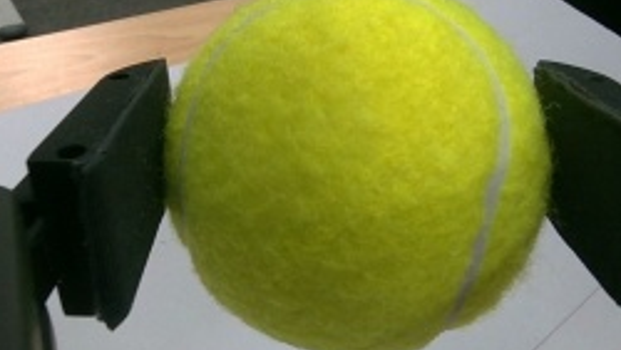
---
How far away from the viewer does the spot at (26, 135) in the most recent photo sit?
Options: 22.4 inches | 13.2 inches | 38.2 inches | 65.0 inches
13.2 inches
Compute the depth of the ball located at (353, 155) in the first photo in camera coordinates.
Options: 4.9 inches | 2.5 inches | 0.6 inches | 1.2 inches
2.5 inches
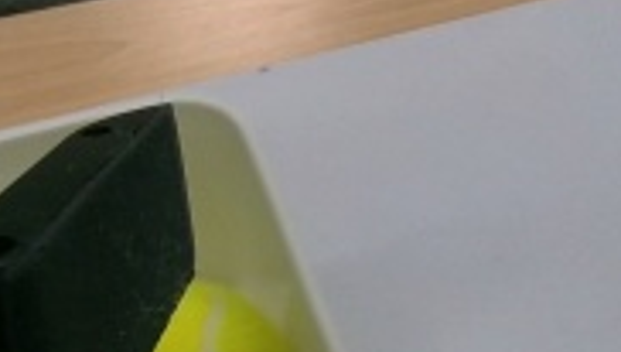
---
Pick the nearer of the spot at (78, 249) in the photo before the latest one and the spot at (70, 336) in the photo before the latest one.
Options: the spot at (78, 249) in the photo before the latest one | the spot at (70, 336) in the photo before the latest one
the spot at (78, 249) in the photo before the latest one
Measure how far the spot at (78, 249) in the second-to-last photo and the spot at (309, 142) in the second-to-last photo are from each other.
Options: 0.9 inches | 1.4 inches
1.4 inches
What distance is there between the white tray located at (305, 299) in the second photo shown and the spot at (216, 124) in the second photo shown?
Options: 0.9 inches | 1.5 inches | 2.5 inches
2.5 inches
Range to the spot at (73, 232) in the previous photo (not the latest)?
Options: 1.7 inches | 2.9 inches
2.9 inches
